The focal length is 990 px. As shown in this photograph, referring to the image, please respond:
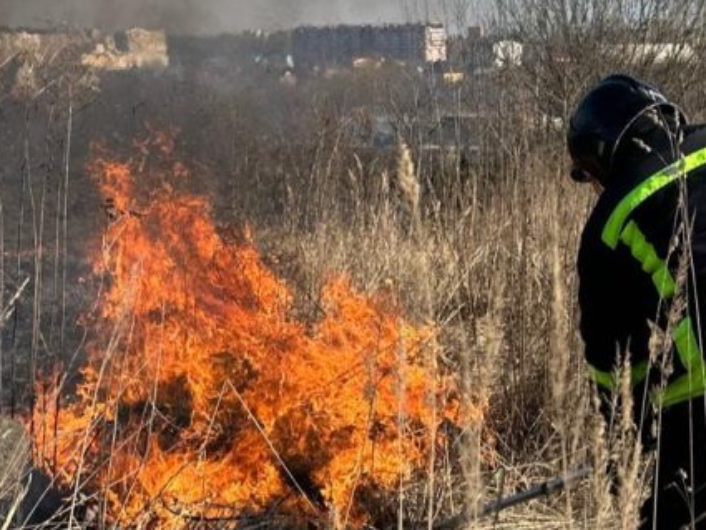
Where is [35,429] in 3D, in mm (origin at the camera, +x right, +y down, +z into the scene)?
(-1329, 689, 4136)

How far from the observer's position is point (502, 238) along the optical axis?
5.64 metres

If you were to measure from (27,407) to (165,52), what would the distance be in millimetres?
3500

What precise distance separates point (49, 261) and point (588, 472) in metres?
9.04

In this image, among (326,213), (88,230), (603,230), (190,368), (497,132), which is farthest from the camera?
(88,230)

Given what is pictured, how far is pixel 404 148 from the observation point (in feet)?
5.78

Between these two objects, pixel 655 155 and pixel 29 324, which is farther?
pixel 29 324

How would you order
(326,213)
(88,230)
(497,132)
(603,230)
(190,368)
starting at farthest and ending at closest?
(88,230)
(497,132)
(326,213)
(190,368)
(603,230)

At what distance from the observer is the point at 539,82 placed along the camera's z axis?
1013 cm

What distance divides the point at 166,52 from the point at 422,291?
239 inches

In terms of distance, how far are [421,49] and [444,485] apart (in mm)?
6691

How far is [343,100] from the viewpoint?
8.06 metres

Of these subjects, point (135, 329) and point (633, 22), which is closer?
point (135, 329)

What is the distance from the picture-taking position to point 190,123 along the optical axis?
6.70 m

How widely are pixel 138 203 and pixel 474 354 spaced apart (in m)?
2.91

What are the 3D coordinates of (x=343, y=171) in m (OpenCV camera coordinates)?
(-0.08, -0.73, 7.82)

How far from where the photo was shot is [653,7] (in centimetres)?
1055

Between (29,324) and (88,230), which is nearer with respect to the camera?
(29,324)

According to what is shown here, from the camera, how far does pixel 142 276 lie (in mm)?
4786

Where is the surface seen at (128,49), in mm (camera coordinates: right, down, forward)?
(-1611, -1549, 7149)

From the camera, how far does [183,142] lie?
6.42 m

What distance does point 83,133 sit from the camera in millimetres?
6725

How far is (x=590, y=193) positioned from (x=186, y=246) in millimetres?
3649
